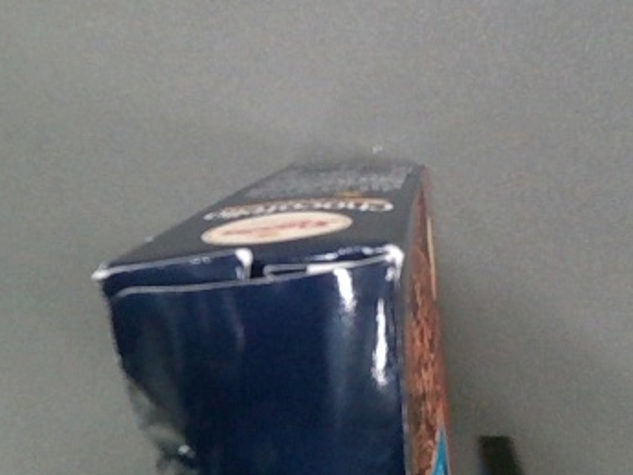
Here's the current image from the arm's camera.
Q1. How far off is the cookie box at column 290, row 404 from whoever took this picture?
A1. Around 9.1 centimeters

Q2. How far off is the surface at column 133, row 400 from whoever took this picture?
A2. Around 9.5 centimeters

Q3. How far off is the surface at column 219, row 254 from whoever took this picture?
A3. Around 9.2 centimeters

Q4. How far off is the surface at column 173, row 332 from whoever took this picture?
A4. Around 9.1 centimeters

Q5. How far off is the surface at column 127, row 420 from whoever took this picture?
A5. Around 24.1 centimeters

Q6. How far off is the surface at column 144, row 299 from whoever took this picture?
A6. Around 9.1 centimeters

